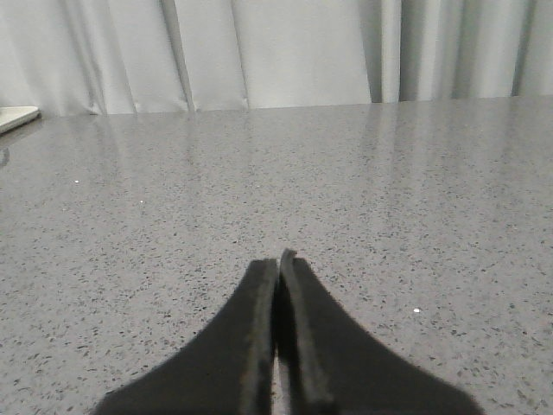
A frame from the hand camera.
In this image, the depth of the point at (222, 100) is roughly 0.68 m.
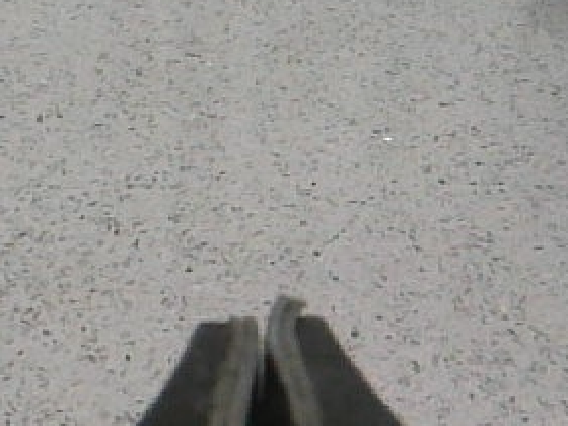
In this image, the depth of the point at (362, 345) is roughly 0.29 m.
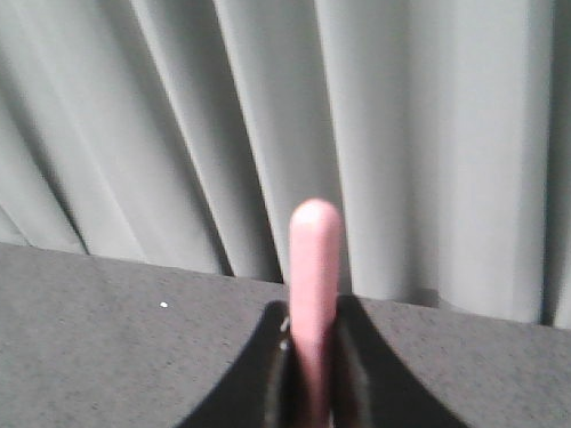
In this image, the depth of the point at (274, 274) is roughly 0.67 m.
